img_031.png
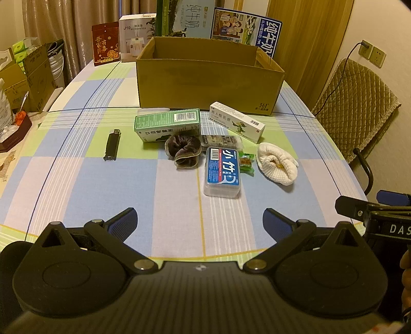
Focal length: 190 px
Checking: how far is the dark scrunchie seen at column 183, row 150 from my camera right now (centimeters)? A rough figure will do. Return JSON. {"result_cm": 30}
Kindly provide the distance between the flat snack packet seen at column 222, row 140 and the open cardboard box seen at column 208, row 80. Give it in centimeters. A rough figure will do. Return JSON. {"result_cm": 14}
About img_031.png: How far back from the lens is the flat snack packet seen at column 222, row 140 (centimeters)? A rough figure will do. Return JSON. {"result_cm": 35}
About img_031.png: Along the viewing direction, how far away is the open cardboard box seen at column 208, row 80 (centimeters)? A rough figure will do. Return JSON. {"result_cm": 38}
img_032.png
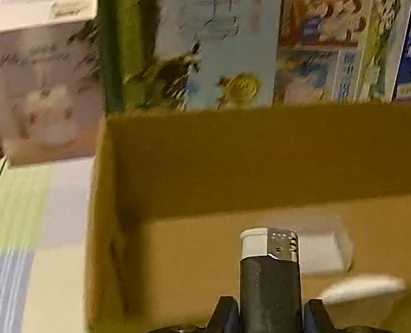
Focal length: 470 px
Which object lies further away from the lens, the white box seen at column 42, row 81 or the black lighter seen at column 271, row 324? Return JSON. {"result": "white box"}
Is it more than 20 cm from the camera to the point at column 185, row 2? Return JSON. {"result": true}
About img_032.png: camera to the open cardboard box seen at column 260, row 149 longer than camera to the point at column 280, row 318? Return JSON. {"result": true}
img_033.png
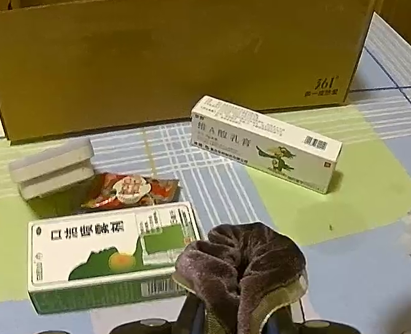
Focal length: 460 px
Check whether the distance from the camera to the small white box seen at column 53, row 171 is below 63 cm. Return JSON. {"result": true}
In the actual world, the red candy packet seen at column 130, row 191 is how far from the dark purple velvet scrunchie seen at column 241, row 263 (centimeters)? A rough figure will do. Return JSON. {"result_cm": 20}
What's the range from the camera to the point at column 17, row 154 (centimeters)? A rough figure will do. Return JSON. {"result_cm": 38}
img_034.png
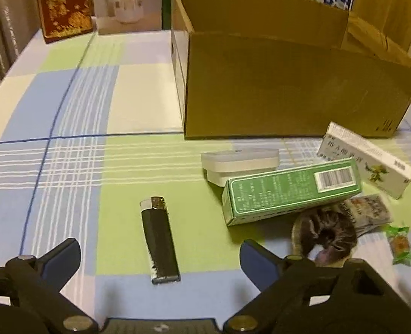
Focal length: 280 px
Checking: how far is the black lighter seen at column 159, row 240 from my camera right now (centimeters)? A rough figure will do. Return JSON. {"result_cm": 22}
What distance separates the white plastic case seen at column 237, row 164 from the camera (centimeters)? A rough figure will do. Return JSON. {"result_cm": 23}
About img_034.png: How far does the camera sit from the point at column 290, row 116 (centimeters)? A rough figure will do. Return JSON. {"result_cm": 32}
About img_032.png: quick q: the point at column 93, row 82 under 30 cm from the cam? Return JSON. {"result": false}
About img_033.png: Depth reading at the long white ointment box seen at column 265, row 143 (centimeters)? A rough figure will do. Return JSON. {"result_cm": 36}
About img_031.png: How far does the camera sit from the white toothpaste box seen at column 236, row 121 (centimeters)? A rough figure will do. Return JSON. {"result_cm": 39}
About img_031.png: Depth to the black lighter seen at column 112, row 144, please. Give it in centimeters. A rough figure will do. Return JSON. {"result_cm": 34}
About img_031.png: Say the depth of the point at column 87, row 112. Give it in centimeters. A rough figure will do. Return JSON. {"result_cm": 41}
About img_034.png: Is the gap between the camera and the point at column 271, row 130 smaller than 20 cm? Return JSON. {"result": false}
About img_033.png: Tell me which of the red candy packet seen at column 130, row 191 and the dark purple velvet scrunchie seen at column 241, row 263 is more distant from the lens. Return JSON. {"result": "red candy packet"}
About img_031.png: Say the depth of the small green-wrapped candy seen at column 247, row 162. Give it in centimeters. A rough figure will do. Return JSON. {"result_cm": 33}
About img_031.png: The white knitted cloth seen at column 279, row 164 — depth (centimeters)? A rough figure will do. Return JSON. {"result_cm": 31}
